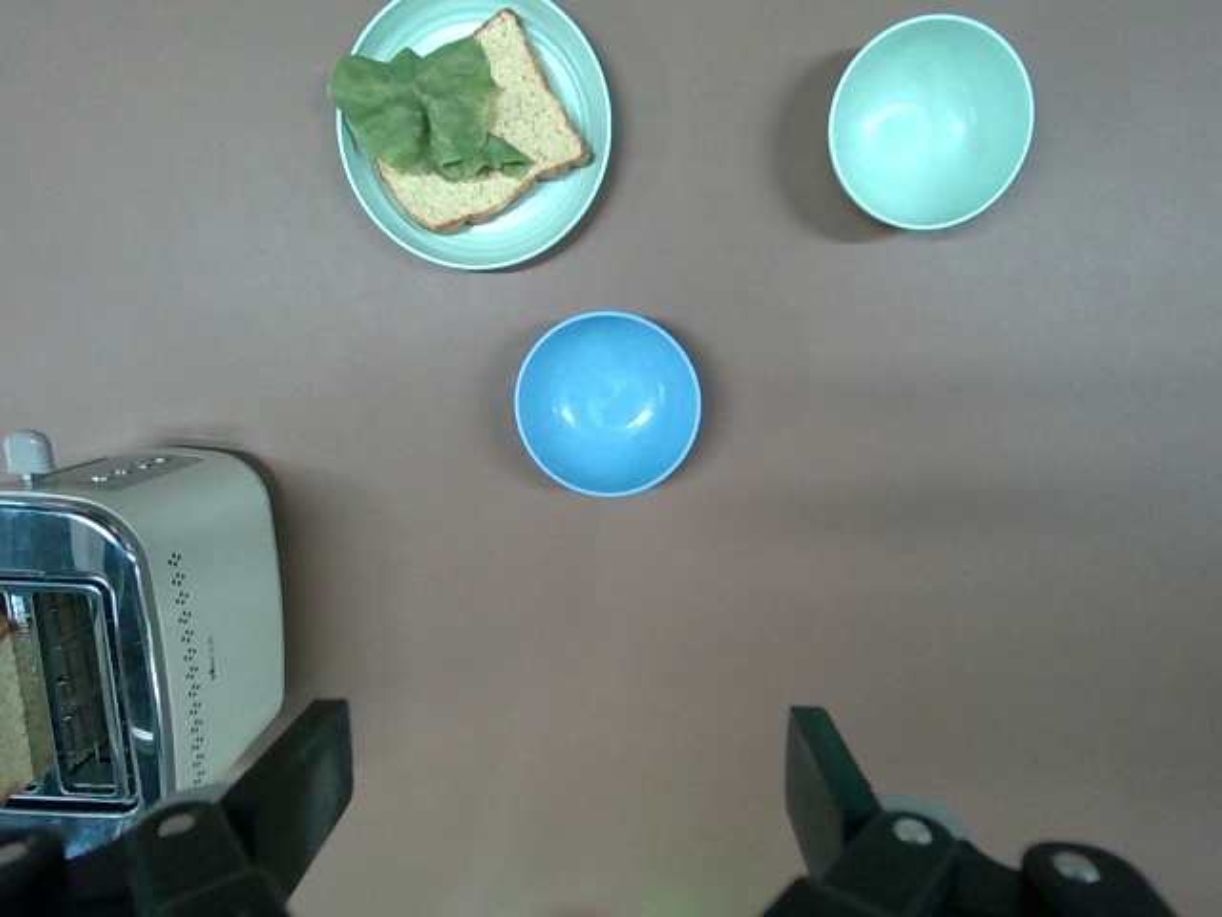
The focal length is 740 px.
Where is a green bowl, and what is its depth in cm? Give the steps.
Position in the image: (930, 123)
Edges: (829, 121), (1033, 121)
Span in pixels = 1033 - 829 = 204 px
Physical span ≈ 13.3 cm
Depth = focal length * physical span / span in pixels = 740 * 13.3 / 204 = 48.2 cm
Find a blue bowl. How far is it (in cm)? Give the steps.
Position in the image: (608, 386)
Edges: (516, 404), (699, 404)
Span in pixels = 699 - 516 = 183 px
Physical span ≈ 13.5 cm
Depth = focal length * physical span / span in pixels = 740 * 13.5 / 183 = 54.6 cm
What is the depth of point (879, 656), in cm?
62.0
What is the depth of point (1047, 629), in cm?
60.8
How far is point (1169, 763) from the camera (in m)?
0.624
